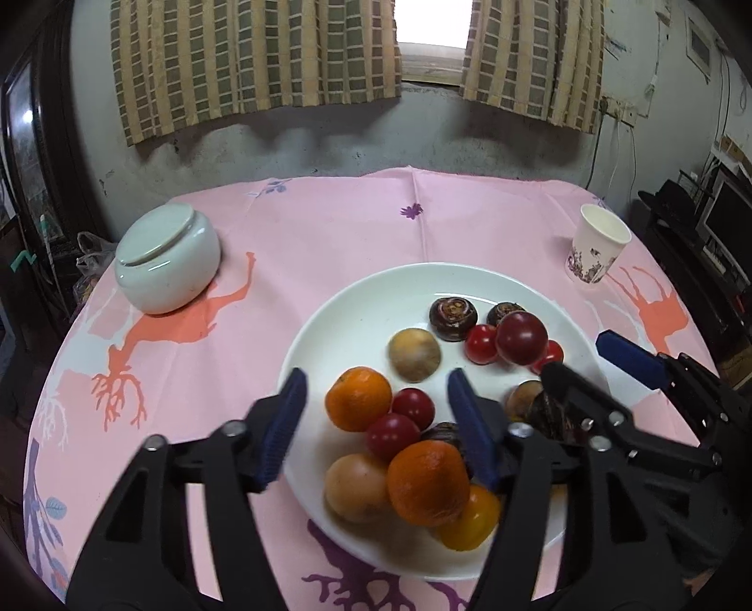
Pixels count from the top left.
> Is it true or false that the patterned paper cup lies on the side of the brown round fruit @ (413, 353) opposite the right? Format: JSON
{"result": "false"}
> If a flashlight at the dark red plum were aimed straight at the white lidded jar, which way across the photo would its beam point, left or right? Format: JSON
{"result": "left"}
> If a crop box centered on the patterned paper cup were slid until it was centered on the white lidded jar, would it slide left or right? Format: JSON
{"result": "left"}
> Moving your eyes upward from the bottom of the picture, which do you hit first: the brown round fruit @ (413, 353) or the white lidded jar? Format: JSON
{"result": "the brown round fruit"}
> To move the dark red plum away from the middle of the image, do I slide it right or left? Format: JSON
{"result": "right"}
